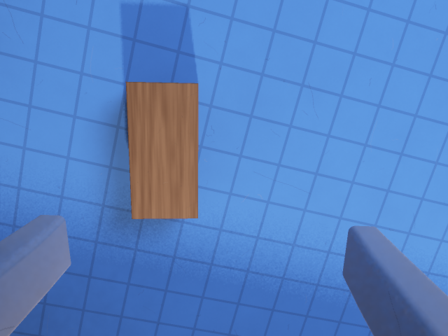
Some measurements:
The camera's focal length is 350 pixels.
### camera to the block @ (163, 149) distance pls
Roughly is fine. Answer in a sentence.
The block @ (163, 149) appears at a camera distance of 0.27 m.

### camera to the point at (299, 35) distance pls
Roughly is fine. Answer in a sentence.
The point at (299, 35) appears at a camera distance of 0.31 m.

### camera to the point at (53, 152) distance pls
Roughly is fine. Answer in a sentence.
The point at (53, 152) appears at a camera distance of 0.32 m.

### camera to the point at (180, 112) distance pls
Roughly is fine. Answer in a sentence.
The point at (180, 112) appears at a camera distance of 0.27 m.

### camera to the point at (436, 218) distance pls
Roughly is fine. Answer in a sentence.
The point at (436, 218) appears at a camera distance of 0.37 m.

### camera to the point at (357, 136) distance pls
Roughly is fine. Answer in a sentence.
The point at (357, 136) appears at a camera distance of 0.34 m.

